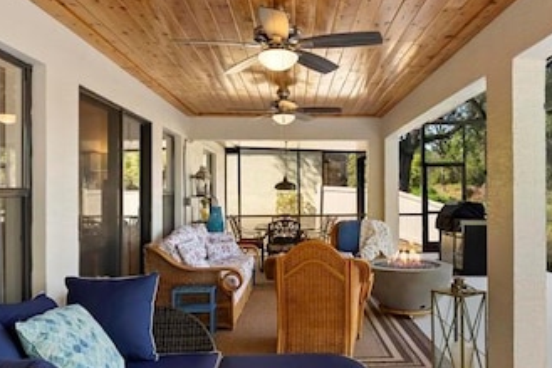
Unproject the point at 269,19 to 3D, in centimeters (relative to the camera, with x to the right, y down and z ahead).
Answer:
(-2, -96, 266)

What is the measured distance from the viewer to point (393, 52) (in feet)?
12.6

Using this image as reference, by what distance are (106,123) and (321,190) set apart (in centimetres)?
749

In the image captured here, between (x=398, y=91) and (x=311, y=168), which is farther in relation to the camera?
(x=311, y=168)

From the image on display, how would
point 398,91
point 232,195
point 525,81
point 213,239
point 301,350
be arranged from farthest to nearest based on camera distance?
point 232,195, point 213,239, point 398,91, point 301,350, point 525,81

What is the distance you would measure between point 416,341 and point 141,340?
265 centimetres

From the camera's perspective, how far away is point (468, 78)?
343cm

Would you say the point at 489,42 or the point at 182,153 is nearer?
the point at 489,42

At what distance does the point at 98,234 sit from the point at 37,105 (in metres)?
1.47

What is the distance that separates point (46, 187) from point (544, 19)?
124 inches

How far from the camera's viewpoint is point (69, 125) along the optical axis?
11.1ft

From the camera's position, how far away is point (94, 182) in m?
4.13

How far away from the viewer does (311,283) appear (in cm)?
349

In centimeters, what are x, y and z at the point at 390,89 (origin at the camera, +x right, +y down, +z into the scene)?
(138, -112, 524)

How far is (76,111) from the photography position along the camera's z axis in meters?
3.52

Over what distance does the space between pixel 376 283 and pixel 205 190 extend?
4.63 meters

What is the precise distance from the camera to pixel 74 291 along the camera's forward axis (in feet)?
8.79

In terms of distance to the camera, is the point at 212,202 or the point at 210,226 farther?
the point at 212,202

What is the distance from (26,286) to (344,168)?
9.09m

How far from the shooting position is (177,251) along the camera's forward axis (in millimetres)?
4865

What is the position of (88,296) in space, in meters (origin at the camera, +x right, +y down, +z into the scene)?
(-1.05, 0.64, 2.64)

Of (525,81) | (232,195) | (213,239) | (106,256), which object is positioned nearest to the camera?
(525,81)

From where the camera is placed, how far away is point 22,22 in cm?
283
